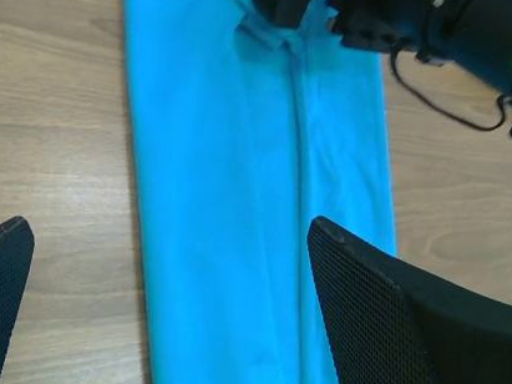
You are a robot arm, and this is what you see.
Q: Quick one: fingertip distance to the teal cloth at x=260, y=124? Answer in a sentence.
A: From the end effector fingertips to the teal cloth at x=260, y=124 it is 21.4 cm.
